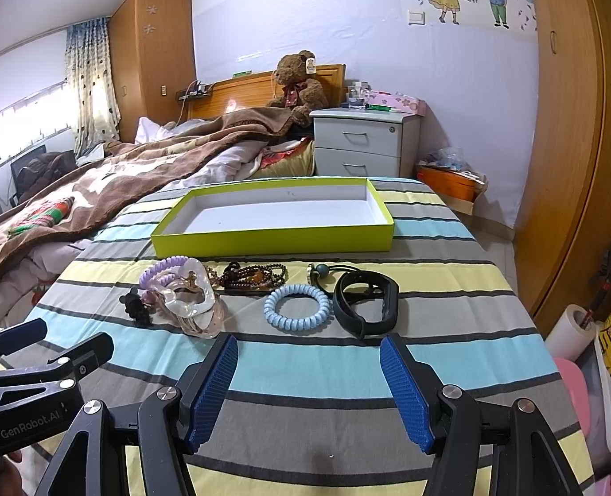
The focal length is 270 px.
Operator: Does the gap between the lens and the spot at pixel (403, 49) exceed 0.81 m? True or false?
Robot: True.
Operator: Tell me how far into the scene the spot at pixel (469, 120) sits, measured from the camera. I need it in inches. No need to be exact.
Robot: About 43 in.
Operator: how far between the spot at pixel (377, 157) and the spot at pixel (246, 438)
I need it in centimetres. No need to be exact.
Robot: About 107 cm.
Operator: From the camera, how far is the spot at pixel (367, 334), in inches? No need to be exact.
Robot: About 7 in.
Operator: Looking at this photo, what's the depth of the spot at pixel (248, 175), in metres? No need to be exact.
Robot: About 0.96 m.
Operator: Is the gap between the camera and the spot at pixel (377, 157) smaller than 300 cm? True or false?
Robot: True.
